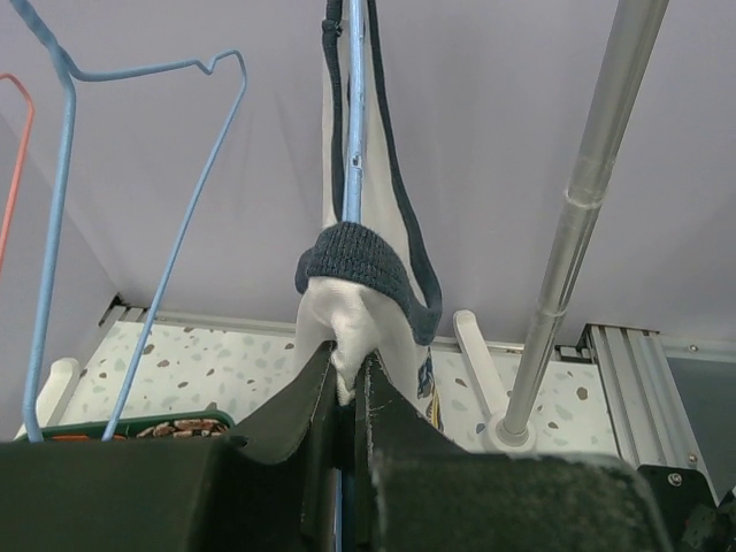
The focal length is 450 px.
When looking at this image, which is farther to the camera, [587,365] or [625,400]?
[587,365]

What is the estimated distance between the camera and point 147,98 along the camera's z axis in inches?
18.64

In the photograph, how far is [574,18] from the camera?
366 millimetres

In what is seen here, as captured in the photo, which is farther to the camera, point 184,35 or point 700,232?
point 700,232

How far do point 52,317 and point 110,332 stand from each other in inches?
3.22

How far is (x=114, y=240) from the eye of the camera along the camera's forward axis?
0.653 m

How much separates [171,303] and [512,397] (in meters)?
0.552

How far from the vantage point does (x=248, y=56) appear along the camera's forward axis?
42.4 centimetres

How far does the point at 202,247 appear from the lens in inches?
24.69

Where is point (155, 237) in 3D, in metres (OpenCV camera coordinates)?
(-0.310, -0.060, 0.630)

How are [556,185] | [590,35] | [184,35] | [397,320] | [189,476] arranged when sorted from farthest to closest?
[556,185], [184,35], [590,35], [397,320], [189,476]

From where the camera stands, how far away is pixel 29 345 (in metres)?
0.569

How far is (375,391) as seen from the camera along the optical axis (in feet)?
0.323

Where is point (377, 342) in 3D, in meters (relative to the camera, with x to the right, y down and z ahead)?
(0.001, 0.017, 0.120)

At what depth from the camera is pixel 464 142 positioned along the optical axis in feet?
1.507

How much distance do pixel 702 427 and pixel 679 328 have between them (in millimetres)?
140

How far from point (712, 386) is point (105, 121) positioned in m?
0.810

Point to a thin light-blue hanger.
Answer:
(354, 127)

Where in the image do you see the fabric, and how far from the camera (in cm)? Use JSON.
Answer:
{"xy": [345, 316], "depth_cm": 11.6}
